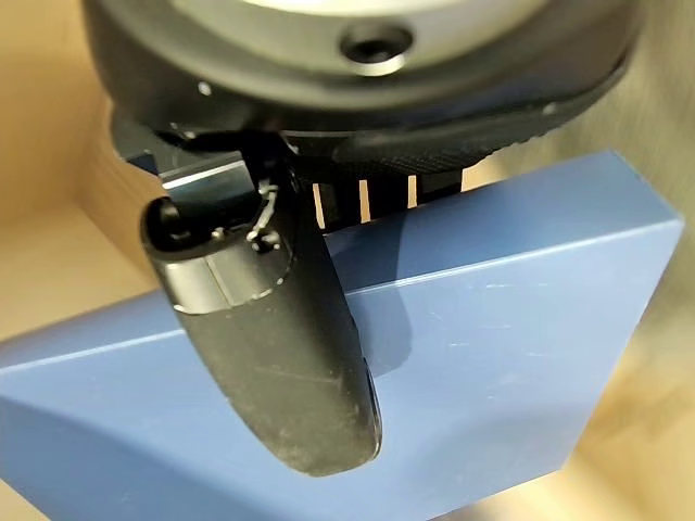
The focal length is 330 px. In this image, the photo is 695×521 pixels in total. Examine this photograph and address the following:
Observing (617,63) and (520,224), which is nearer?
(617,63)

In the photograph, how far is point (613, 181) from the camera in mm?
99

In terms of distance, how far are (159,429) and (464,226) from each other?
128 millimetres

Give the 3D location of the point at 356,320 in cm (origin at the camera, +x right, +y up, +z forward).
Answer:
(0.3, -1.4, 9.3)

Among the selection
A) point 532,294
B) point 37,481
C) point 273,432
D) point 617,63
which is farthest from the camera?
point 37,481

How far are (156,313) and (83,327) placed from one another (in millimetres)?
25

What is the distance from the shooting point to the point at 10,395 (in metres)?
0.096

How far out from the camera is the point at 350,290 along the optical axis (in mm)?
90

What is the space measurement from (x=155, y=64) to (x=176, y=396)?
3.99 inches

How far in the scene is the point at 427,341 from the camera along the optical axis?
0.105 metres

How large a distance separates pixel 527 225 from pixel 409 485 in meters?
0.146

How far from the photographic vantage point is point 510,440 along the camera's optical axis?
0.158 metres

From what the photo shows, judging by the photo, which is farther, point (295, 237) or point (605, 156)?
point (605, 156)

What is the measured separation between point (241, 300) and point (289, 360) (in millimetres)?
16

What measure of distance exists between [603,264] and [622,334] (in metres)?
0.037

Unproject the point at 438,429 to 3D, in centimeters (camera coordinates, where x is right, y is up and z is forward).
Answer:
(3.9, -6.8, 14.0)

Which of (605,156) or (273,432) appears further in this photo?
(605,156)

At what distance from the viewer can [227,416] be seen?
11.8 cm

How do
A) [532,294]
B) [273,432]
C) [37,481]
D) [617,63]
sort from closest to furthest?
1. [617,63]
2. [273,432]
3. [532,294]
4. [37,481]

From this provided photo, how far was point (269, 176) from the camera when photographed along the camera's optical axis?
6.1 centimetres

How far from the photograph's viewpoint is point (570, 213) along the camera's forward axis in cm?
9.8

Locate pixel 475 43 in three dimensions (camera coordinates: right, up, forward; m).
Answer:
(0.016, 0.028, 0.040)

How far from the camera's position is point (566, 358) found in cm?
11.8
